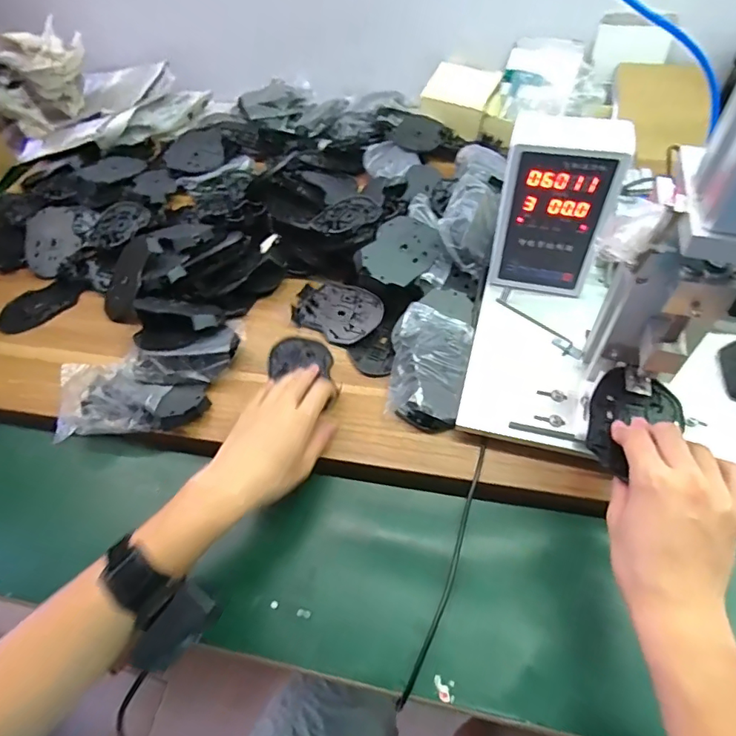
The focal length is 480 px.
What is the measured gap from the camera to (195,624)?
35.5 cm

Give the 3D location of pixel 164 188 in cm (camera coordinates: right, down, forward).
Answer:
(-33.6, -29.6, 79.7)

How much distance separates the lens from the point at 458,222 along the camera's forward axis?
23.12 inches

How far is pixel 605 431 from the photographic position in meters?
0.41

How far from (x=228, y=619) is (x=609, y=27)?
107.3cm

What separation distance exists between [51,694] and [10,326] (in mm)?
474

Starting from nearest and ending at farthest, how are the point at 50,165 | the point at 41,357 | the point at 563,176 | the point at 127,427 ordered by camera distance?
the point at 563,176 < the point at 127,427 < the point at 41,357 < the point at 50,165

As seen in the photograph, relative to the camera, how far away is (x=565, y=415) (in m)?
0.47

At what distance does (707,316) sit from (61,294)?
0.75m

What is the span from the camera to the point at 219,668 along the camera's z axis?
1.05 metres

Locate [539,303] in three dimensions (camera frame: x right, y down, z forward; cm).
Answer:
(20.5, -7.7, 57.6)

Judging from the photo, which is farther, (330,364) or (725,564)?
(330,364)

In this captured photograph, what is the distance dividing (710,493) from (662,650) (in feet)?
0.34

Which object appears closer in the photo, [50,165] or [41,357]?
[41,357]

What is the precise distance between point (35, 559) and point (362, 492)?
1.117 ft

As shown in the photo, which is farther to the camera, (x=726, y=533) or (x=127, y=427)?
(x=127, y=427)

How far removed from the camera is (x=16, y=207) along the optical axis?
0.75 metres

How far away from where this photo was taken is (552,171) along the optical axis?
0.47 metres

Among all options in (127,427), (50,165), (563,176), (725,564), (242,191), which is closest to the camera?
(725,564)

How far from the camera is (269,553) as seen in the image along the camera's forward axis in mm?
487

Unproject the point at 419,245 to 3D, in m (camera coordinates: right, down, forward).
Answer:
(0.063, -0.150, 0.592)

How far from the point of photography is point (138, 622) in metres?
0.36

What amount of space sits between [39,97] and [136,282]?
64.7 cm
